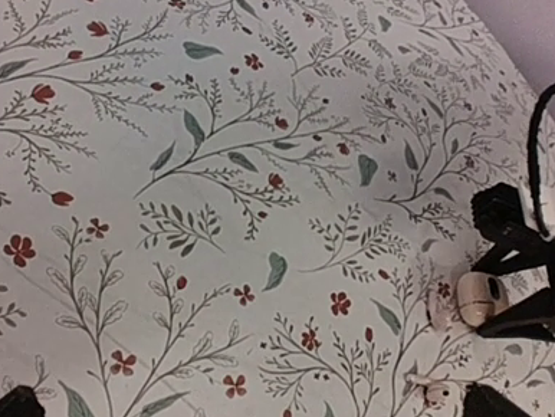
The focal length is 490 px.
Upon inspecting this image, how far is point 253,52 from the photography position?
38.8 centimetres

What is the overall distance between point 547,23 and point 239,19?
545 millimetres

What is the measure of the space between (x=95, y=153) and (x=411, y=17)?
445 millimetres

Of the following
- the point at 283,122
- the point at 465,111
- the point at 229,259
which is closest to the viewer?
the point at 229,259

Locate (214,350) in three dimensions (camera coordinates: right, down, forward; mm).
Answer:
(-34, 78, 261)

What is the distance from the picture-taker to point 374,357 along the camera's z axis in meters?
0.309

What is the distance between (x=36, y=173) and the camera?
0.254 meters

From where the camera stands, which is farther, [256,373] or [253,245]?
[253,245]

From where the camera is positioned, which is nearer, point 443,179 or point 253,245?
point 253,245

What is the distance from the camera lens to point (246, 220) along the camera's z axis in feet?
1.015

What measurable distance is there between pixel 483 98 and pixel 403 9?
149mm

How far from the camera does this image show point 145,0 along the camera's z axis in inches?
14.00

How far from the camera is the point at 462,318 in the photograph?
36.4 centimetres

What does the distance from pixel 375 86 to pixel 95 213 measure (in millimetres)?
294

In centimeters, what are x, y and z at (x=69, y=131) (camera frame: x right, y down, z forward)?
(-12.5, -4.5, 27.5)

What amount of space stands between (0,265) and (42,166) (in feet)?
0.211

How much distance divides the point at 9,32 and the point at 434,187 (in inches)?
14.32

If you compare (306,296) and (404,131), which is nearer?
(306,296)

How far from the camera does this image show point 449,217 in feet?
1.352

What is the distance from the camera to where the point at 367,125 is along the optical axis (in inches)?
16.27

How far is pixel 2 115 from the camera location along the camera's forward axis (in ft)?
0.840

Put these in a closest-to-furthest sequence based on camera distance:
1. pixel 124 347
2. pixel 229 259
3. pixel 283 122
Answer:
pixel 124 347, pixel 229 259, pixel 283 122

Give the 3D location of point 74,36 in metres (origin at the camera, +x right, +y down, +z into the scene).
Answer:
(-0.142, -0.119, 0.307)
